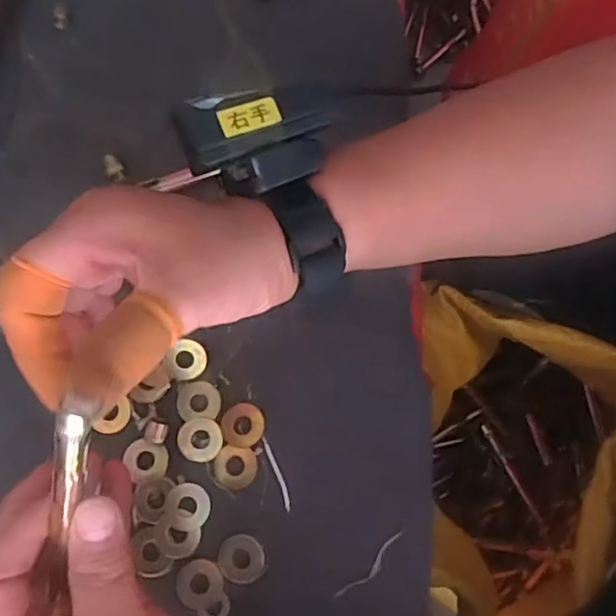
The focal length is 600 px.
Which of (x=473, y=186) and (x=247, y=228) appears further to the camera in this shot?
(x=473, y=186)

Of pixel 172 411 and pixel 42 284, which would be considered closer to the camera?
pixel 42 284

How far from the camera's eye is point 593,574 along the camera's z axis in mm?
438

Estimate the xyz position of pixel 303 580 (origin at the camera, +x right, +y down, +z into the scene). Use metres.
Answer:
(-0.003, 0.143, 0.312)

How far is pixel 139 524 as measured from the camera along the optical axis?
32.2 centimetres

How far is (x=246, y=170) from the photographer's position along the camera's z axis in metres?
0.24

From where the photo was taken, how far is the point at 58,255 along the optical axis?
21.0cm

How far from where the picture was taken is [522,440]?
578mm

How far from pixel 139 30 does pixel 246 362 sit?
0.24 metres

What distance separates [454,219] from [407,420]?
0.12 metres

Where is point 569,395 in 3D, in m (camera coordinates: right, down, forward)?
(0.254, 0.085, 0.579)

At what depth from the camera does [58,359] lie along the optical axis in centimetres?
22.1

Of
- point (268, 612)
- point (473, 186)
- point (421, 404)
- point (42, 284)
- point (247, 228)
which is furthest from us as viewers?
point (421, 404)

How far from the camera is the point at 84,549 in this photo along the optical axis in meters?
0.23

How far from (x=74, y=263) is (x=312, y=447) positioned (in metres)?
0.17

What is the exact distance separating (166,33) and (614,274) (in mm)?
394

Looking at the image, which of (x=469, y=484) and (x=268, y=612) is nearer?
(x=268, y=612)

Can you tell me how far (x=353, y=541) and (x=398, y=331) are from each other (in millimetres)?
117

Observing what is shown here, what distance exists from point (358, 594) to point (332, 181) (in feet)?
0.69

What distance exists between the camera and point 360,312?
34.3 cm

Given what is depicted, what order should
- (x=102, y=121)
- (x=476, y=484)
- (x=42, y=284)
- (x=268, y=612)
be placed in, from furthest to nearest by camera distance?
1. (x=476, y=484)
2. (x=102, y=121)
3. (x=268, y=612)
4. (x=42, y=284)

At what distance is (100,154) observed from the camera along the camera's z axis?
1.256 ft

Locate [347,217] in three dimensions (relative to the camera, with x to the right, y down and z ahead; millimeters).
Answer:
(17, -39, 256)
